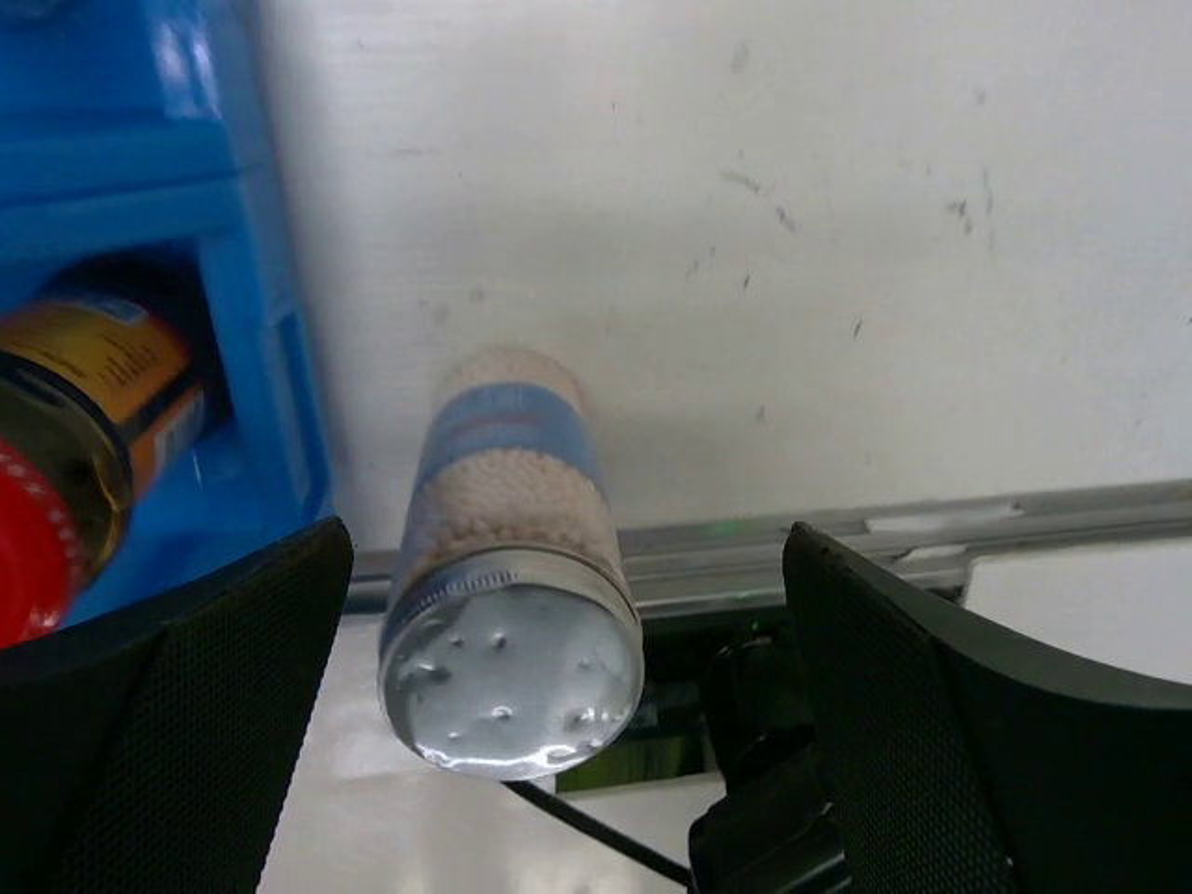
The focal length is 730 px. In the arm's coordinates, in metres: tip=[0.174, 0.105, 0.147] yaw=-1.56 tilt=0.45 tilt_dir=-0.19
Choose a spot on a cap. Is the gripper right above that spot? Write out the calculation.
Cap: at (511, 650)
Spot straight below the gripper: (545, 342)
Gap right in the picture ≈ -0.011 m
Gap up in the picture ≈ -0.020 m
Picture right, in the arm's axes = (cos(yaw), sin(yaw)) = (cos(-1.56), sin(-1.56)) = (0.011, -1.000)
Picture up, in the arm's axes = (-sin(yaw), cos(yaw)) = (1.000, 0.011)
Move = gap right × picture right + gap up × picture up = -0.011 × (0.011, -1.000) + (-0.020) × (1.000, 0.011) = (-0.020, 0.011) m
New position = tip + move = (0.174, 0.105) + (-0.020, 0.011) = (0.154, 0.116) m
Distance to move = √((-0.020)² + 0.011²) = 0.023 m
Lined up (within 0.02 m)? 0.023 ≥ 0.02, so no
